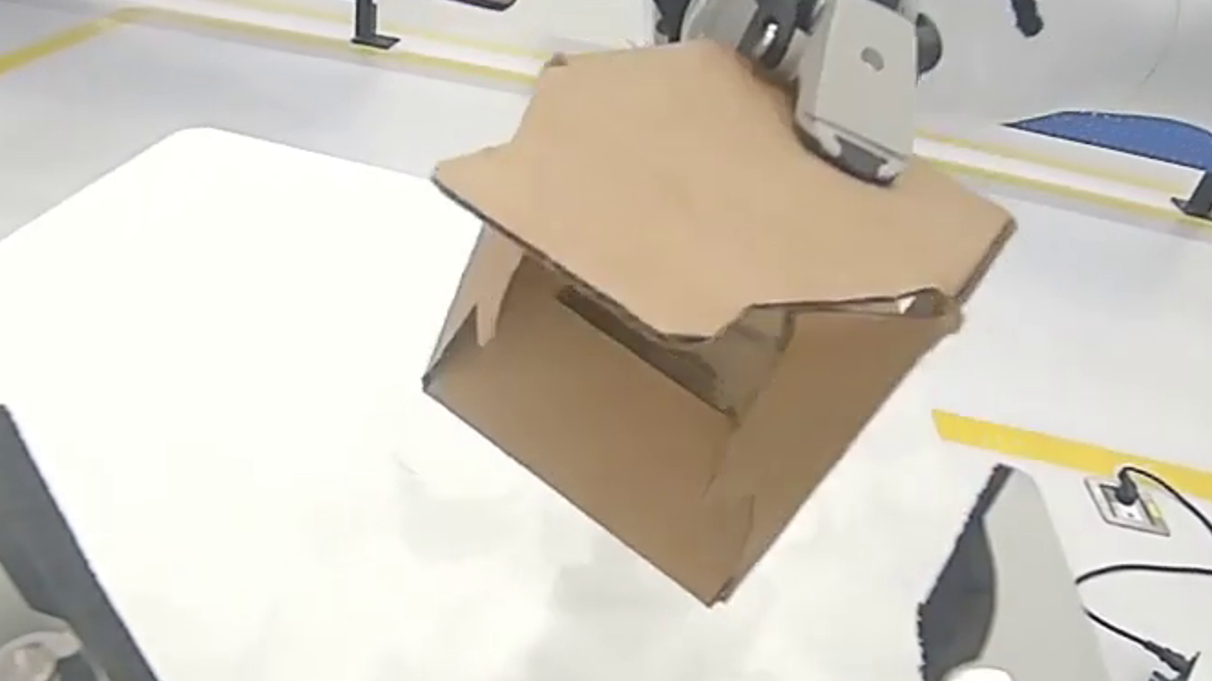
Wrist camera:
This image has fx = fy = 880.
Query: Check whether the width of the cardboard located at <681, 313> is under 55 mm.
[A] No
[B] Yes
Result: [A] No
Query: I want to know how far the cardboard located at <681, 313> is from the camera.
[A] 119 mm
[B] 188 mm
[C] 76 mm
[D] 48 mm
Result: [A] 119 mm
